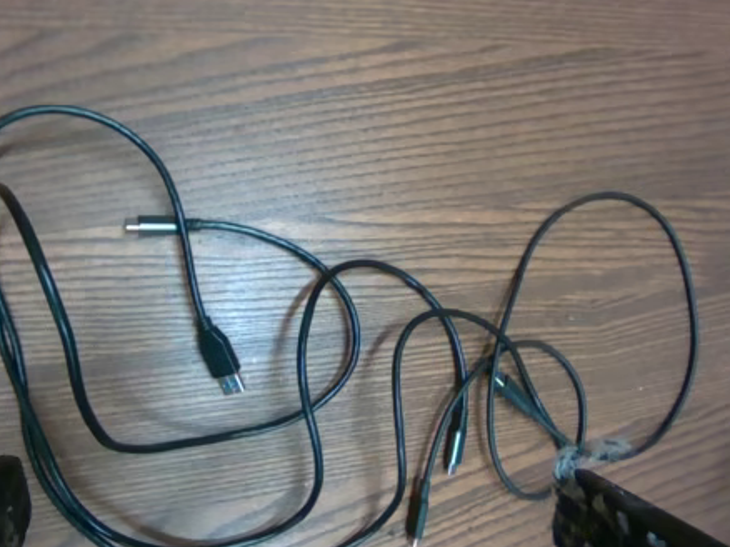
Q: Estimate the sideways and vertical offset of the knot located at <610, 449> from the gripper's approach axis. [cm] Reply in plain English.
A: The sideways and vertical offset from the gripper's axis to the knot located at <610, 449> is 22.1 centimeters right and 19.1 centimeters down.
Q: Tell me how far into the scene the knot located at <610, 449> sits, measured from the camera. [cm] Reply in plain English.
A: Measured from the camera, the knot located at <610, 449> is 38.0 centimeters away.
